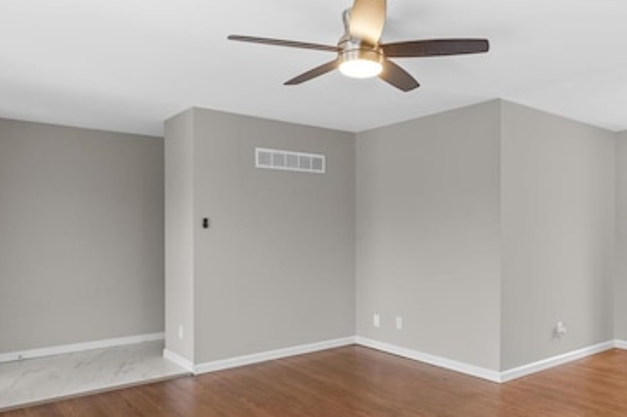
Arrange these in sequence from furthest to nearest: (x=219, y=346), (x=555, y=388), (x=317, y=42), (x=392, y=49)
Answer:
1. (x=219, y=346)
2. (x=555, y=388)
3. (x=317, y=42)
4. (x=392, y=49)

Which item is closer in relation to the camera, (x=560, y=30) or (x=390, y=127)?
(x=560, y=30)

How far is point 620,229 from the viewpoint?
5.55 metres

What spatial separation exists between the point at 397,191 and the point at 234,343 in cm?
226

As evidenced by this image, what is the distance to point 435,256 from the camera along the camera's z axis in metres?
5.11

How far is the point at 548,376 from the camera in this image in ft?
14.8

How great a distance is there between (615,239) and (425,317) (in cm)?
246

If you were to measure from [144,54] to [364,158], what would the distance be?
296 cm

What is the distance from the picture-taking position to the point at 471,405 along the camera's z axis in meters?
3.83

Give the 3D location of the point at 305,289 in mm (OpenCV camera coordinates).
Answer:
(-55, 893, 5809)

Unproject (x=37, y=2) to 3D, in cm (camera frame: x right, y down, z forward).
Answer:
(-135, -102, 297)

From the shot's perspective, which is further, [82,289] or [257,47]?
[82,289]

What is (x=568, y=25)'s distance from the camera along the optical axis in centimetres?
282

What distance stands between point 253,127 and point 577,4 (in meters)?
3.53

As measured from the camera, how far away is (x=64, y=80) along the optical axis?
445 cm

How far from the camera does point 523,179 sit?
4.68 meters

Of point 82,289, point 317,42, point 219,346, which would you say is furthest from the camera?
point 82,289

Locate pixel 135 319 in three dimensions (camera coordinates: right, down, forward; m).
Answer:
(-2.02, 1.32, 6.56)

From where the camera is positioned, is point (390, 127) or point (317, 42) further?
point (390, 127)

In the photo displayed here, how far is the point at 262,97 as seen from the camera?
188 inches

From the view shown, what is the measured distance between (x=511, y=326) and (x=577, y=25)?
8.84 ft

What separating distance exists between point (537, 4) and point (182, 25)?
1.92 m

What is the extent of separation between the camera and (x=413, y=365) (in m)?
5.04
